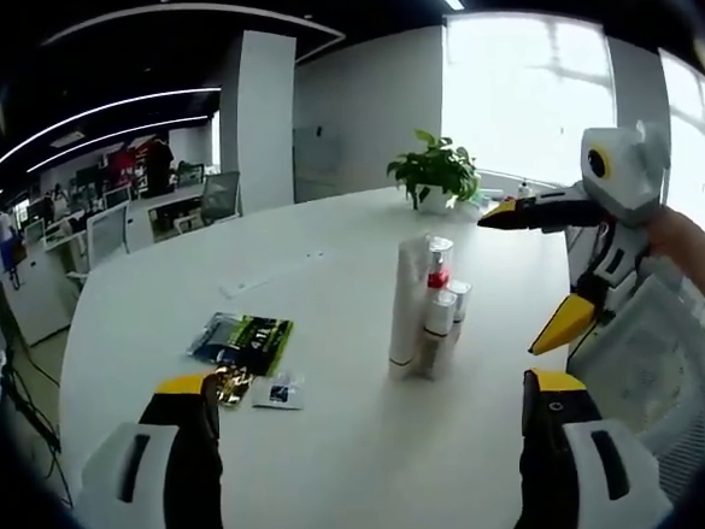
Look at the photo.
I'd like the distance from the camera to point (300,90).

~3.3 m

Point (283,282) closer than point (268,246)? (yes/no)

Yes

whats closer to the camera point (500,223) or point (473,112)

Point (500,223)

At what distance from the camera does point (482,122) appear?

~1.9 m

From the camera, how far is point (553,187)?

~1.7 m

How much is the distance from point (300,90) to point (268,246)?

~3.8 m

